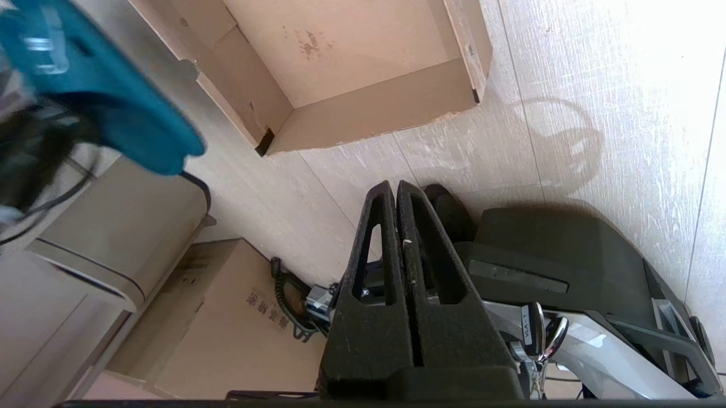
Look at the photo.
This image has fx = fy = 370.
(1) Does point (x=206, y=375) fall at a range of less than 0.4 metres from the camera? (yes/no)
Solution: no
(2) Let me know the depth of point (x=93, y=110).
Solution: roughly 0.491 metres
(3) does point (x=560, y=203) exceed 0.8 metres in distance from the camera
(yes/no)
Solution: no
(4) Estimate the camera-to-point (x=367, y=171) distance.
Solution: roughly 0.704 metres
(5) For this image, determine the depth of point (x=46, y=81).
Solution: roughly 0.472 metres
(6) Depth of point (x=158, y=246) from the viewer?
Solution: roughly 0.831 metres
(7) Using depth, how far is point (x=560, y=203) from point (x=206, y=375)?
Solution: roughly 0.908 metres
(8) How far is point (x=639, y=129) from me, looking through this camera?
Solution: roughly 0.464 metres
